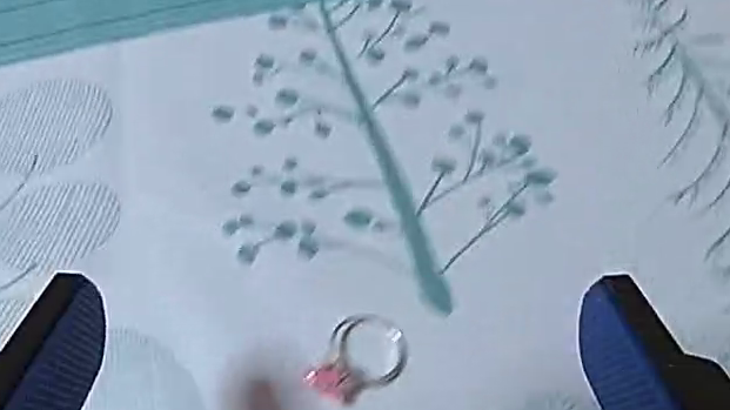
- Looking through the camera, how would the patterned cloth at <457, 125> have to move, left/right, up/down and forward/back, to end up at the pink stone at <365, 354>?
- 2.7 cm to the left, then 5.0 cm down, then 3.9 cm back.
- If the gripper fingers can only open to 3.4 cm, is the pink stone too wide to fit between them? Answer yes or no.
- No.
